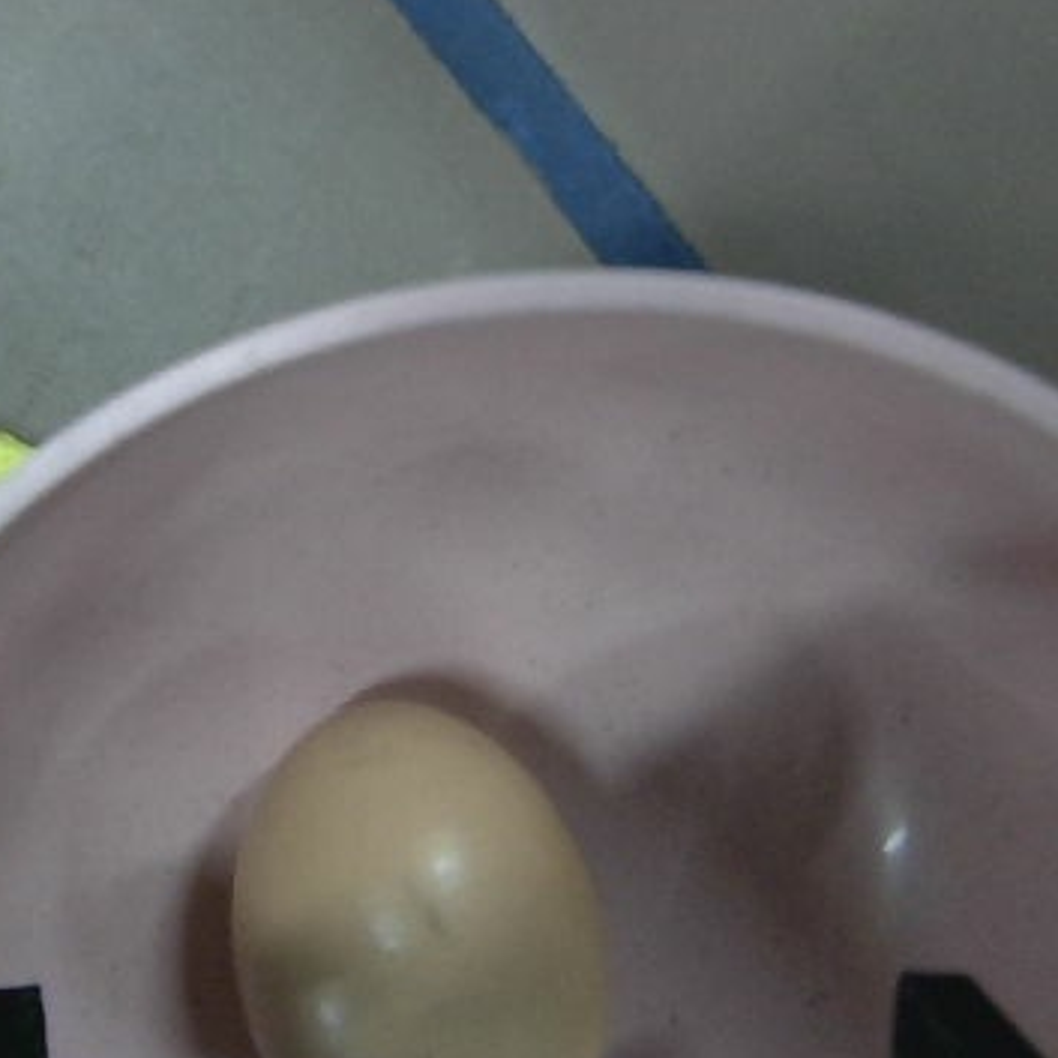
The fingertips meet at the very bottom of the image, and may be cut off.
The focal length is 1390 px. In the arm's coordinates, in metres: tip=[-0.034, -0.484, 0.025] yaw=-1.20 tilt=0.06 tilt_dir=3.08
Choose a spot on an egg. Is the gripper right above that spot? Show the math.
Egg: at (421, 981)
Where the gripper would land: (460, 1017)
Offset right in the picture ≈ -0.005 m
Offset up in the picture ≈ 0.008 m
Picture right, in the arm's axes = (cos(yaw), sin(yaw)) = (cos(-1.20), sin(-1.20)) = (0.362, -0.932)
Picture up, in the arm's axes = (-sin(yaw), cos(yaw)) = (0.932, 0.362)
Move = offset right × picture right + offset up × picture up = -0.005 × (0.362, -0.932) + 0.008 × (0.932, 0.362) = (0.006, 0.008) m
Goal = tip + move = (-0.034, -0.484) + (0.006, 0.008) = (-0.028, -0.476) m
Distance to move = √(0.006² + 0.008²) = 0.010 m
Lined up (within 0.02 m)? 0.010 < 0.02, so yes
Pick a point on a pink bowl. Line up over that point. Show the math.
Pink bowl: at (735, 609)
Where the gripper would land: (460, 1017)
Offset right in the picture ≈ 0.034 m
Offset up in the picture ≈ 0.044 m
Picture right, in the arm's axes = (cos(yaw), sin(yaw)) = (cos(-1.20), sin(-1.20)) = (0.362, -0.932)
Picture up, in the arm's axes = (-sin(yaw), cos(yaw)) = (0.932, 0.362)
Move = offset right × picture right + offset up × picture up = 0.034 × (0.362, -0.932) + 0.044 × (0.932, 0.362) = (0.053, -0.016) m
Goal = tip + move = (-0.034, -0.484) + (0.053, -0.016) = (0.019, -0.500) m
Distance to move = √(0.053² + (-0.016)²) = 0.055 m
Lined up already (within 0.02 m)? 0.055 ≥ 0.02, so no
